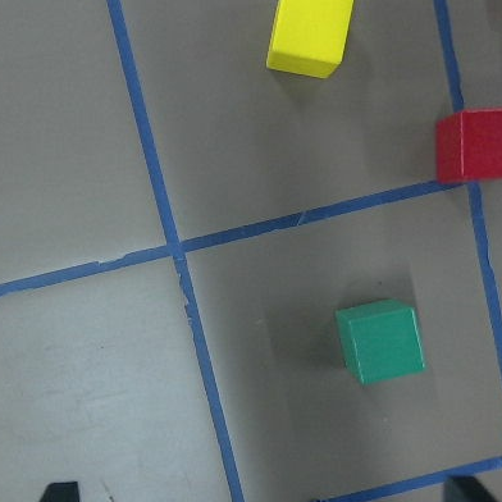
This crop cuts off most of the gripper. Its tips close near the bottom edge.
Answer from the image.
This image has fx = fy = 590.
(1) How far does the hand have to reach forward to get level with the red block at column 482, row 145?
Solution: 279 mm
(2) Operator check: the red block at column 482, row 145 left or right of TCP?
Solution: right
